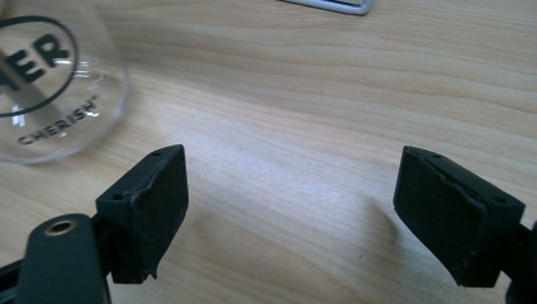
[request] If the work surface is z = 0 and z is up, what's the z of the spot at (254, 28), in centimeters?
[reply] 0.0 cm
